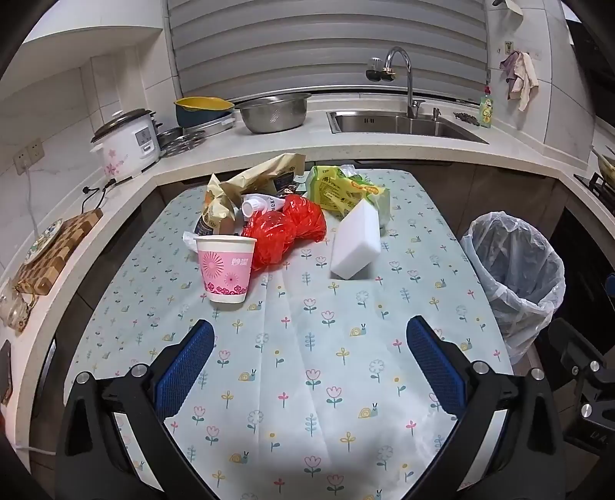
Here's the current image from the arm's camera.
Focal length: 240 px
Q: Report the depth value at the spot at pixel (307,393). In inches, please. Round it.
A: 8 inches
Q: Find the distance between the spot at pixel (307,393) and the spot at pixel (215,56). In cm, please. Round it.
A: 132 centimeters
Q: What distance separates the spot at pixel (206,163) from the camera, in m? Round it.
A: 0.59 meters
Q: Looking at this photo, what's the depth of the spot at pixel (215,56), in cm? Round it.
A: 80 centimeters
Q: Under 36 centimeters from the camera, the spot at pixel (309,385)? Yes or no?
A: yes
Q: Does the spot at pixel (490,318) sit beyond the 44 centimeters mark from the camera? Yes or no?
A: no
